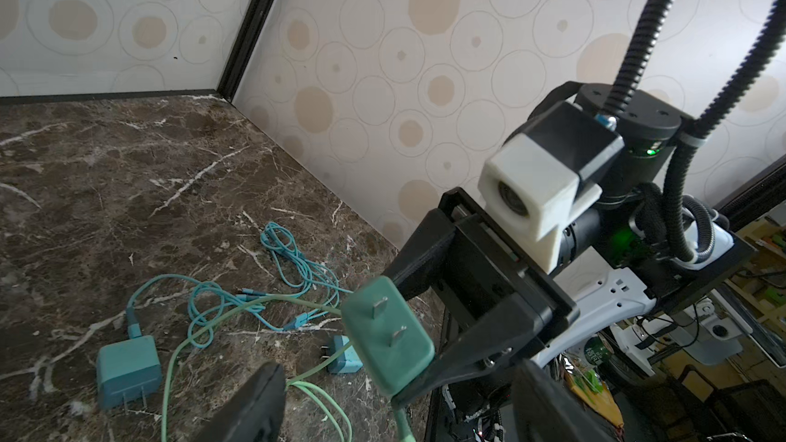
Q: How far apart sideways are the gripper tips and the plug at pixel (127, 365), and in what direction? Measure in inches. Roughly is fine. Reply in plain English.
A: The sideways correction needed to align the end effector with the plug at pixel (127, 365) is 10 inches to the left.
Q: Along the approach direction, how far is the plug at pixel (127, 365) past the fingertips? Measure in inches. Roughly is fine. Reply in plain English.
A: Measured along the approach axis, the fingertips are short of the plug at pixel (127, 365) by 5 inches.
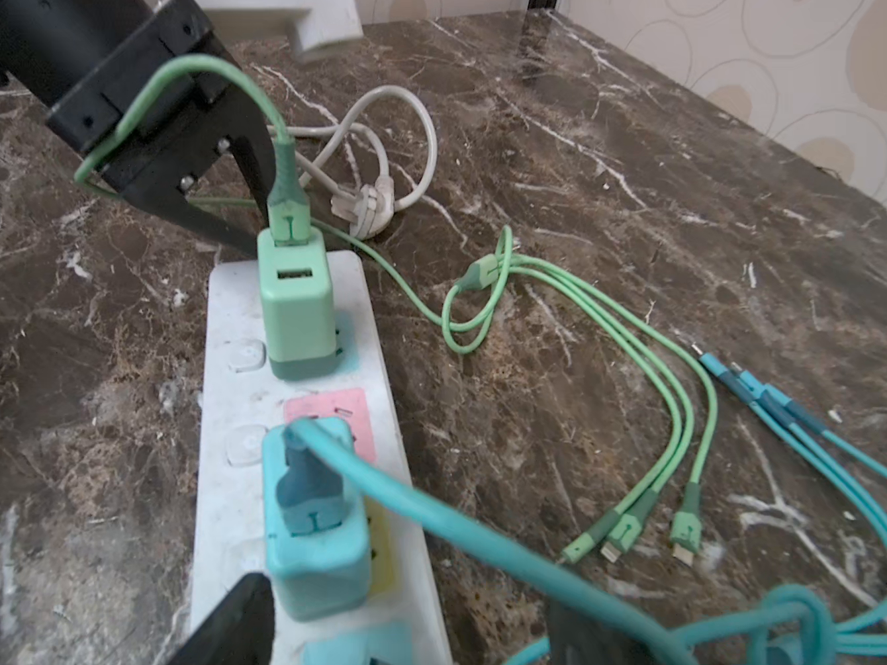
Q: How far apart sideways are the gripper tips and the power strip at pixel (250, 400), and in what direction? Measure in inches. Roughly is fine. Reply in plain English.
A: The sideways correction needed to align the end effector with the power strip at pixel (250, 400) is 3 inches to the left.
Q: Along the approach direction, how far is the power strip at pixel (250, 400) past the fingertips? Measure in inches. Roughly is fine. Reply in plain English.
A: Measured along the approach axis, the fingertips are short of the power strip at pixel (250, 400) by 4 inches.
